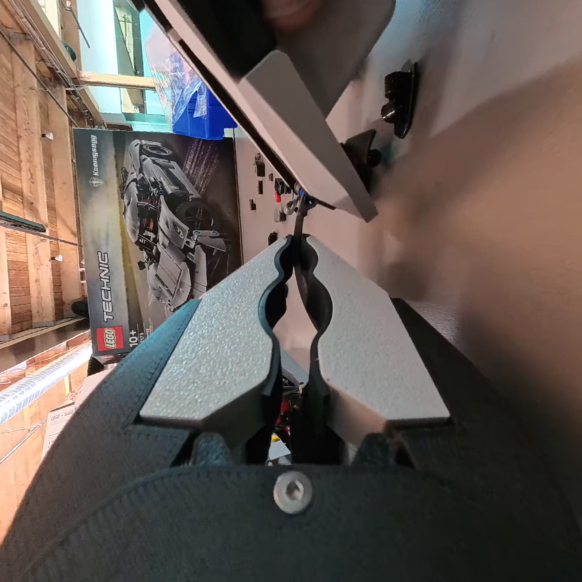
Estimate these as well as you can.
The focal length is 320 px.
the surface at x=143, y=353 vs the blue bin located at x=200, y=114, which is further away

The blue bin located at x=200, y=114.

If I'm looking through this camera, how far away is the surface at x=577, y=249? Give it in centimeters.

~6.8 centimeters.

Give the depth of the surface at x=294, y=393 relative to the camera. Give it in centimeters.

~24.3 centimeters.

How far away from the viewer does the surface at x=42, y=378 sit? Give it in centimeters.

~370.8 centimeters.

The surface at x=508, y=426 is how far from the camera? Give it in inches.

~2.5 inches.

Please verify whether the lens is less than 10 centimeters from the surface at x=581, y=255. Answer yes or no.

Yes.

